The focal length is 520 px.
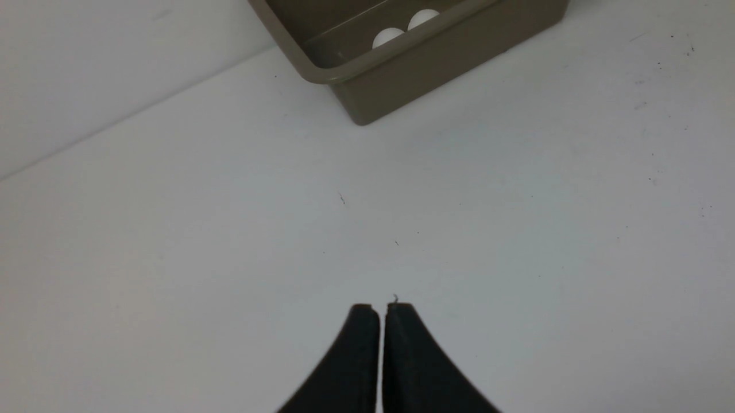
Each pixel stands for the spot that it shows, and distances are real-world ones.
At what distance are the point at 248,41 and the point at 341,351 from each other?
0.566 metres

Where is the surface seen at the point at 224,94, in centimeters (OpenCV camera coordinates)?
(-16.0, -13.2, 57.7)

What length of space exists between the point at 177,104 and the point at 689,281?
520 mm

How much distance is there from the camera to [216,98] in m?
0.576

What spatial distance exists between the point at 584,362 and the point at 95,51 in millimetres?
527

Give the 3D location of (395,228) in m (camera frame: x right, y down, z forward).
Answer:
(0.021, 0.012, 0.422)

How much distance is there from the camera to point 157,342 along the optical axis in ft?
1.336

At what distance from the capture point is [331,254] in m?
0.420

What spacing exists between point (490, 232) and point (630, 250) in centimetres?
9.7

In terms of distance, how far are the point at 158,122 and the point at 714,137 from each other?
531 millimetres

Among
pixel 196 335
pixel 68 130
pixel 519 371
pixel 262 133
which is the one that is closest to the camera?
pixel 519 371

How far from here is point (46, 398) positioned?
399 mm

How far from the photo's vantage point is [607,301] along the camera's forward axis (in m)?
0.349

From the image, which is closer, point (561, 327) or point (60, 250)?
point (561, 327)

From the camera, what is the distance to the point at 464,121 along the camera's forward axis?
18.66 inches

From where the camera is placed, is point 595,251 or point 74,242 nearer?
point 595,251

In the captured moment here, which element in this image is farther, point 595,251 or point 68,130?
point 68,130

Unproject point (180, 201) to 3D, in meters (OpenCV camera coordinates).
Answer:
(-0.180, -0.011, 0.494)

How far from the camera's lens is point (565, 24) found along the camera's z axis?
521mm

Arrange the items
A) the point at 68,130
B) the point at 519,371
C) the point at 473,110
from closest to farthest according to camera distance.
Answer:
the point at 519,371, the point at 473,110, the point at 68,130

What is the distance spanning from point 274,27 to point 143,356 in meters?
0.297

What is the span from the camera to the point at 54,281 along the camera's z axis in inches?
18.48

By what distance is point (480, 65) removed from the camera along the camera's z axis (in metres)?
0.513
